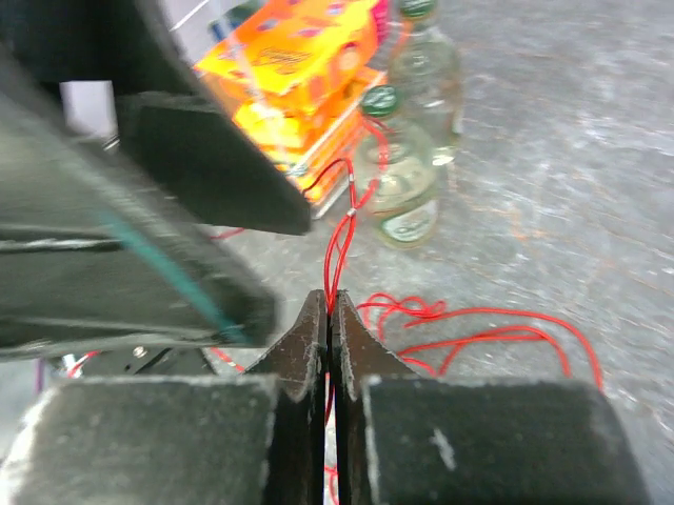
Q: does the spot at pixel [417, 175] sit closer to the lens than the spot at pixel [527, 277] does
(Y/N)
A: Y
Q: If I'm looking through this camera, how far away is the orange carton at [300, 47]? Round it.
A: 33cm
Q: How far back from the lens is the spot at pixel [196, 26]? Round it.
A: 55cm
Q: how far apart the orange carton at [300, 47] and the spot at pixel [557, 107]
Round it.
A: 27cm
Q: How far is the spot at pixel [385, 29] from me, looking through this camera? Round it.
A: 38cm
